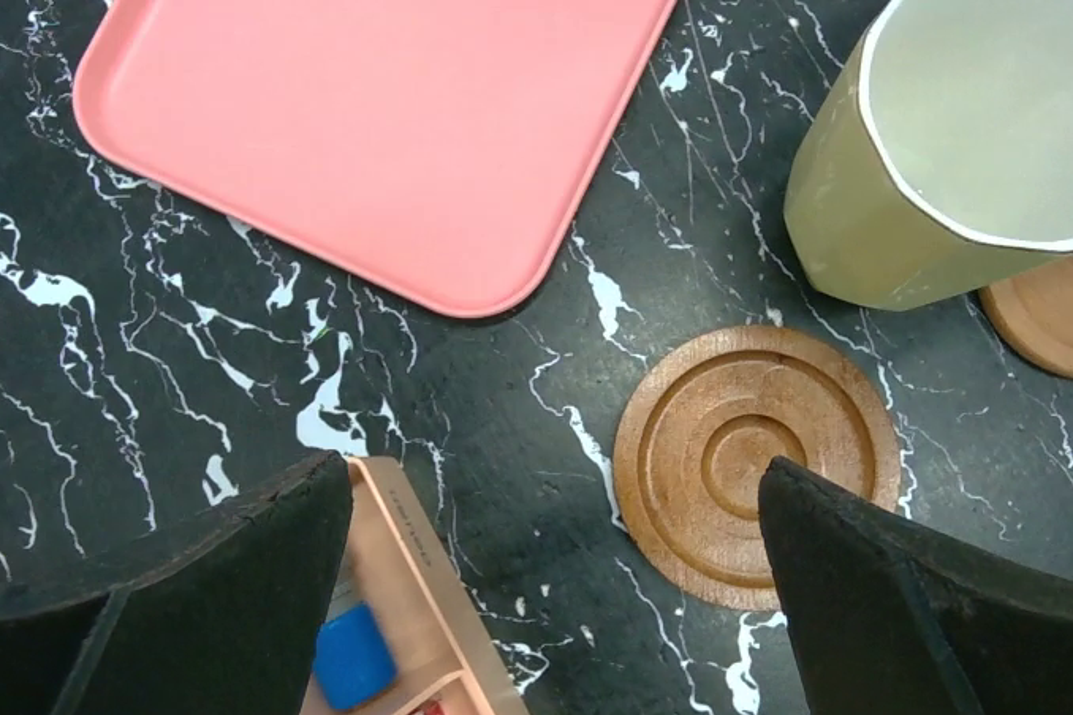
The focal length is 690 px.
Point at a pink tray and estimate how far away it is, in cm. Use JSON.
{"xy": [386, 127], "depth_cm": 29.0}
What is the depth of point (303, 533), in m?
0.12
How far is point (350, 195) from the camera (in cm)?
28.8
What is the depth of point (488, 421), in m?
0.28
